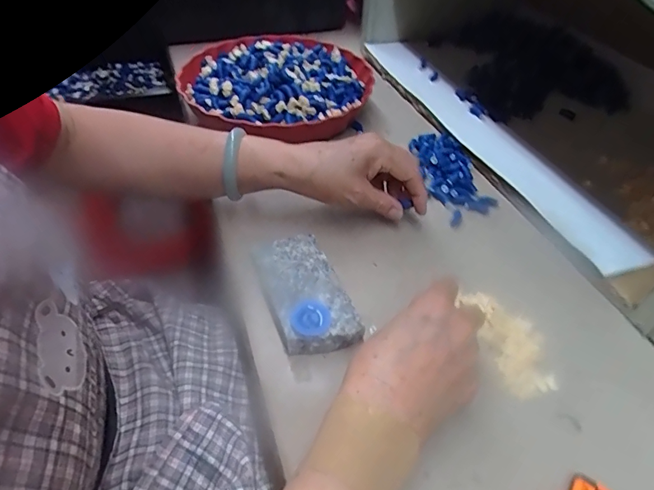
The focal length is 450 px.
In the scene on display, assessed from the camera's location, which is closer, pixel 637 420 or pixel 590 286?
pixel 637 420

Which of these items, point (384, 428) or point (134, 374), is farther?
point (134, 374)

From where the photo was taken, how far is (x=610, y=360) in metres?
0.351

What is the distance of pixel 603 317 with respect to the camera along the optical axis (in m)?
0.384

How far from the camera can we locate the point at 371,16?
691 mm

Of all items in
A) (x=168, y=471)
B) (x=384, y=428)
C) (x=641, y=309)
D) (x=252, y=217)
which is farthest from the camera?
(x=252, y=217)

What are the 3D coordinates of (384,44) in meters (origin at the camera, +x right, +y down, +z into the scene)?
(0.093, -0.322, 0.714)

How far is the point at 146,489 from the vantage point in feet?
0.994

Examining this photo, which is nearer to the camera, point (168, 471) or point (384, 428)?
point (384, 428)

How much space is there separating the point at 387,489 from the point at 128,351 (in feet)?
0.835

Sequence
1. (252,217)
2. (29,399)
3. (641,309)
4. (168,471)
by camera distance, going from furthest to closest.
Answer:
(252,217) > (641,309) > (168,471) > (29,399)

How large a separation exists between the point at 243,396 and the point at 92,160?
0.253 metres

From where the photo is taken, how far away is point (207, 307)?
17.85 inches

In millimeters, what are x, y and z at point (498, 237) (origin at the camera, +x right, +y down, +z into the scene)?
(176, -8, 458)

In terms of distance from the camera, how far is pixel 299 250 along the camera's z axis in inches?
15.76

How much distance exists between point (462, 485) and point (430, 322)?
10.8 centimetres

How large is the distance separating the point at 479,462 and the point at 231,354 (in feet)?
0.751

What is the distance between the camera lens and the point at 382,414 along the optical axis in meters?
0.249

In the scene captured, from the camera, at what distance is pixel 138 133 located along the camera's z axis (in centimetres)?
39.9

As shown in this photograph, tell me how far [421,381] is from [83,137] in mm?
352

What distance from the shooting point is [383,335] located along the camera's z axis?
0.279 meters

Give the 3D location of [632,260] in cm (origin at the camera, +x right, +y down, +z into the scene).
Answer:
(28.8, 1.5, 41.9)

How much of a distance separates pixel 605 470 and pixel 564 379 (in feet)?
0.206
